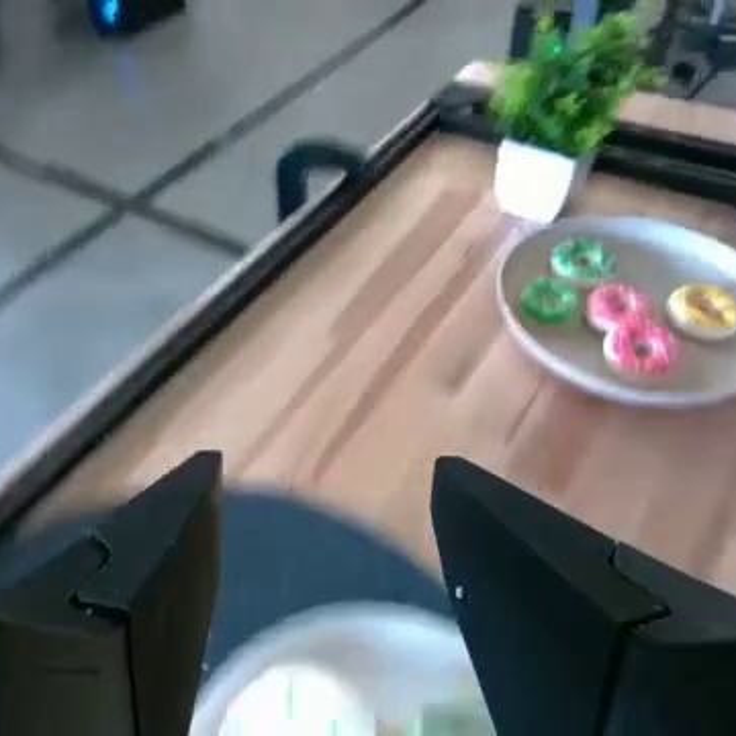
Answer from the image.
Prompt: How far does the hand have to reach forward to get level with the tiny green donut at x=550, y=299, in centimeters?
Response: 39.6 cm

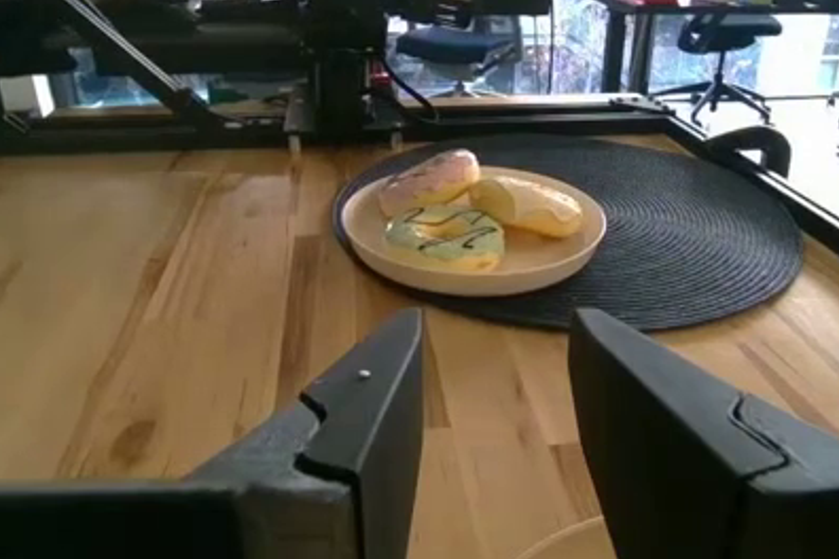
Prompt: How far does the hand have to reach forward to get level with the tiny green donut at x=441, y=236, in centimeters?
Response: 33.6 cm

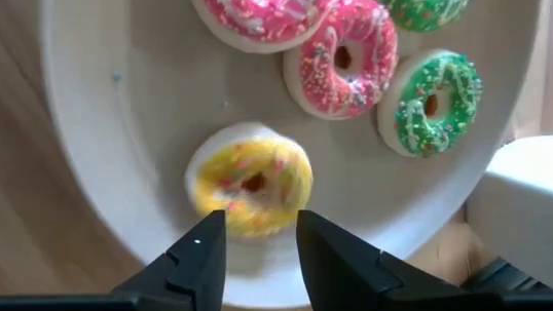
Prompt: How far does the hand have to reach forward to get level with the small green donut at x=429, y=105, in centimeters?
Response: 6.2 cm

